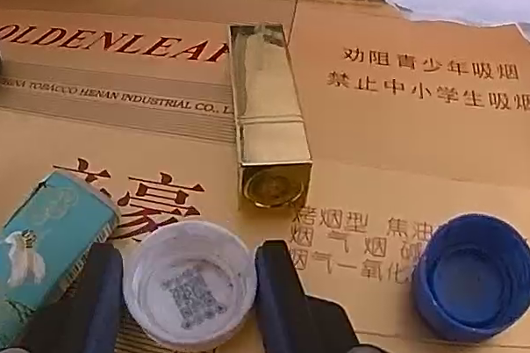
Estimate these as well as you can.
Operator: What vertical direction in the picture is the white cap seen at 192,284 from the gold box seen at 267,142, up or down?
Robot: Down.
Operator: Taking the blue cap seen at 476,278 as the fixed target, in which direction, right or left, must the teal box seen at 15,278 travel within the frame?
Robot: Right.
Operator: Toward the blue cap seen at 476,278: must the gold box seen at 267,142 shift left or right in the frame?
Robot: Right.
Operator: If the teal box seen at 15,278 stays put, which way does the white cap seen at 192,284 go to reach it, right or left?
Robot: Left.
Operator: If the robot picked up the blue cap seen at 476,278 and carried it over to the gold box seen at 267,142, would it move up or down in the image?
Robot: Up.
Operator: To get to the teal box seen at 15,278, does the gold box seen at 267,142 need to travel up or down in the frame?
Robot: Down.
